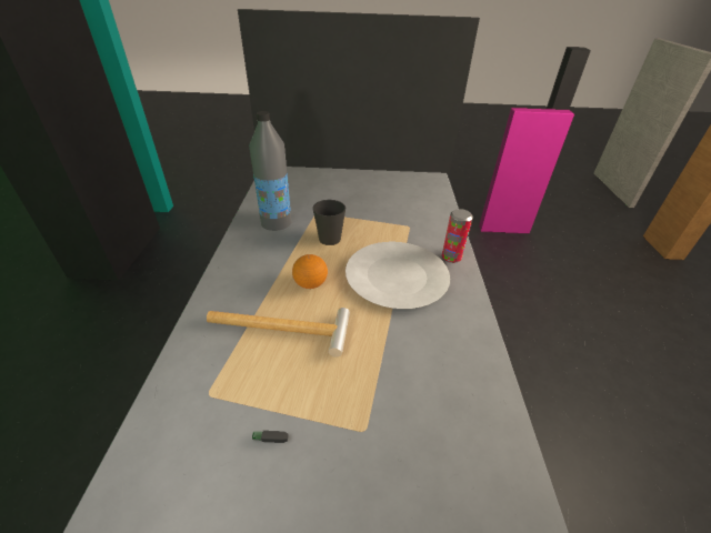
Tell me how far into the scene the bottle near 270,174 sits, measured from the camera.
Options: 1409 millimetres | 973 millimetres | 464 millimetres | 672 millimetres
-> 973 millimetres
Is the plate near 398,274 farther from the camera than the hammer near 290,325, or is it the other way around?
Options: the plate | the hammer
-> the plate
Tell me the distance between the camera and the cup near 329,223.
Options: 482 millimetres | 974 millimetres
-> 974 millimetres
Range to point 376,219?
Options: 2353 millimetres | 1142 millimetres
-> 1142 millimetres
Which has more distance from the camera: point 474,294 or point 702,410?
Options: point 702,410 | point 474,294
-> point 702,410
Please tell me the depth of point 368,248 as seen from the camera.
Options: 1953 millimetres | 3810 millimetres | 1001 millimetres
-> 1001 millimetres
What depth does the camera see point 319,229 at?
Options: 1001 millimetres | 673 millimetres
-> 1001 millimetres
